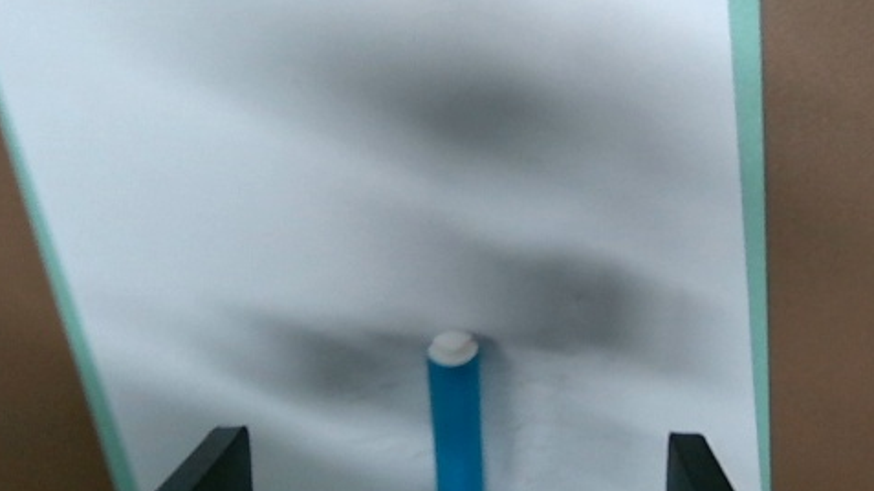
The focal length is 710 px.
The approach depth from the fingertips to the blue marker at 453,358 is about 0.05 metres.
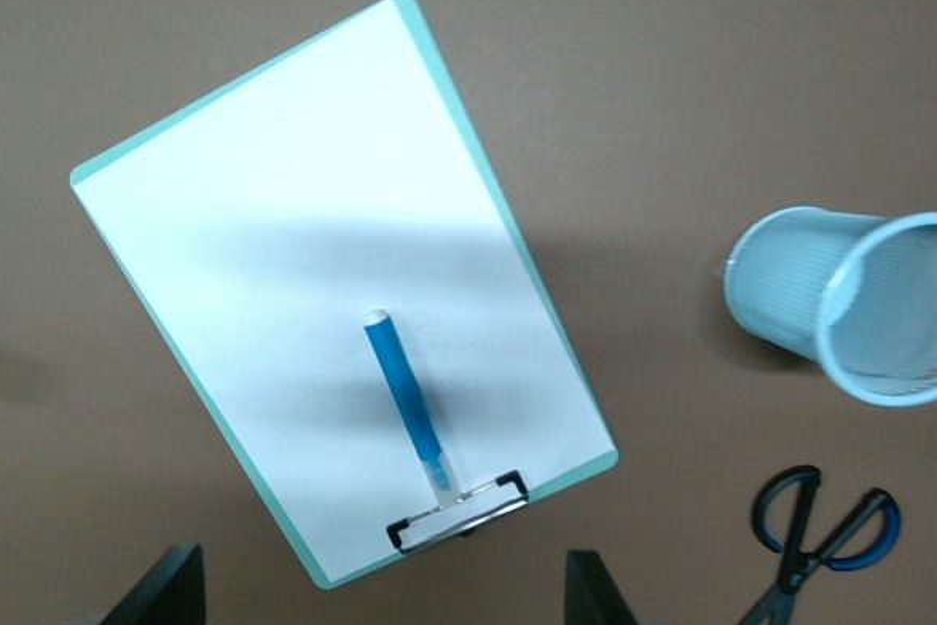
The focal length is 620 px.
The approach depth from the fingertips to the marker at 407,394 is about 0.21 metres.
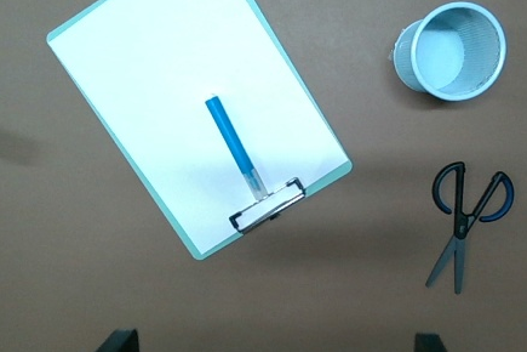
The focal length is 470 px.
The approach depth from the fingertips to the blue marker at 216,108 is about 0.37 metres.
